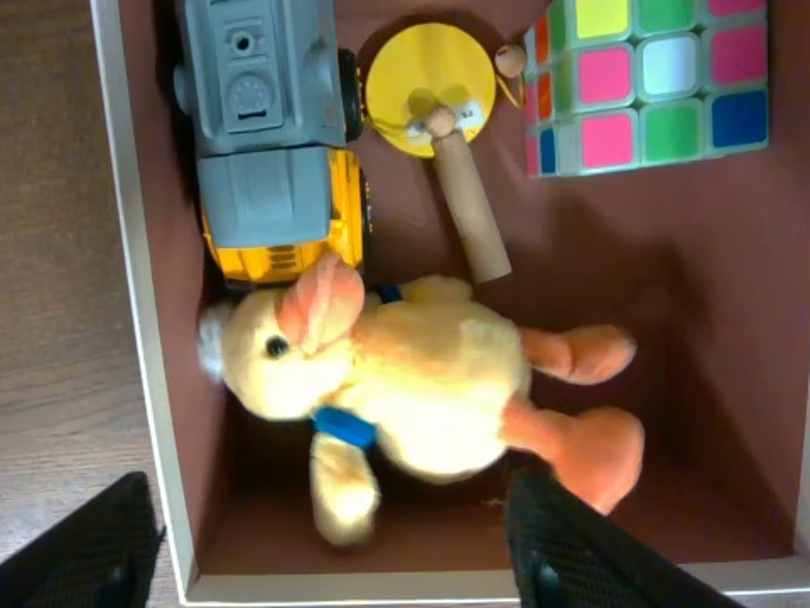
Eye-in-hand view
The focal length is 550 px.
Operator: Let's figure out how wide the cube at (667, 53) is. Answer in a sentence.
Robot: A grasp on the cube at (667, 53) requires a jaw opening of about 1.8 centimetres.
Operator: Distance from camera: which is greater, the toy car or the yellow plush? Answer in a sentence.
Robot: For the toy car versus the yellow plush, the deeper object is the yellow plush.
Operator: Depth estimate for the cube at (667, 53), please. Answer in a sentence.
Robot: From the lens, the cube at (667, 53) is about 16.3 centimetres away.
